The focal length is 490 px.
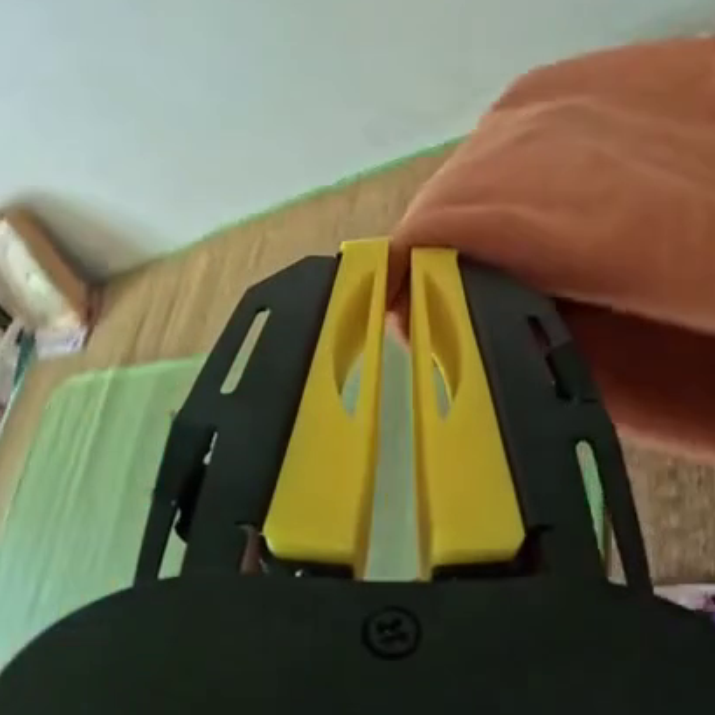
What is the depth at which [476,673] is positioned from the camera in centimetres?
4.8

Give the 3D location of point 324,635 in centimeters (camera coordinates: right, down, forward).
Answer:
(-0.4, 3.2, 5.2)

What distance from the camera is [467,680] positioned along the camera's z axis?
0.05 m

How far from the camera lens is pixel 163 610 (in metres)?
0.05

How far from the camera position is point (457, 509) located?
0.07 metres

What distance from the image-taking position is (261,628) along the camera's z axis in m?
0.05

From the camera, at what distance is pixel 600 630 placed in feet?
0.16

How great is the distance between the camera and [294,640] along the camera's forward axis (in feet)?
0.17

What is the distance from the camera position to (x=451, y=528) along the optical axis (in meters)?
0.07

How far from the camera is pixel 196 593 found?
5.5 centimetres

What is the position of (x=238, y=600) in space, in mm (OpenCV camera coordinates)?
(-14, 29, 55)

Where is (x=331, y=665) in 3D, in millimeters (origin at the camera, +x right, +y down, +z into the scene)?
(-3, 34, 50)
